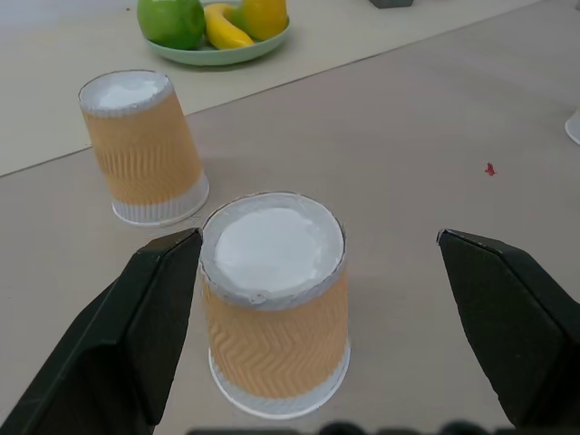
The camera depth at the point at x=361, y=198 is 0.260 m.
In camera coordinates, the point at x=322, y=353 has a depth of 0.148 m.
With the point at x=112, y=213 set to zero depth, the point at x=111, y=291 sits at -0.186 m.
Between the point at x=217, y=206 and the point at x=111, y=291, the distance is 0.193 m.
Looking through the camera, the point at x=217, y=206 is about 0.257 m away.
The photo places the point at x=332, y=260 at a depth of 0.126 m.
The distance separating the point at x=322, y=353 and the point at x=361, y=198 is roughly 0.139 m.
